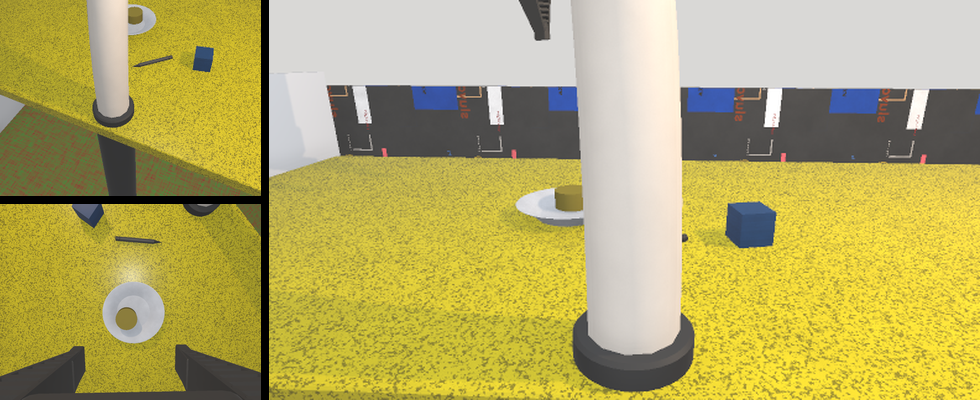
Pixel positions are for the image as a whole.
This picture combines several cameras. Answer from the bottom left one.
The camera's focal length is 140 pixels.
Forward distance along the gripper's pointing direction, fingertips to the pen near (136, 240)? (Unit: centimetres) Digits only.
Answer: 22.4
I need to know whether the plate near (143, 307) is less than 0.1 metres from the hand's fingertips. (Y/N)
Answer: N
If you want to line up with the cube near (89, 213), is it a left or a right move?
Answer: left
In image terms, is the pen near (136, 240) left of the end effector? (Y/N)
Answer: N
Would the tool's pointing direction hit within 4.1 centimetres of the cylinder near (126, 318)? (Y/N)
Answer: Y
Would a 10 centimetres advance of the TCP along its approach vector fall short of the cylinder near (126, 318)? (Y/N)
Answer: Y
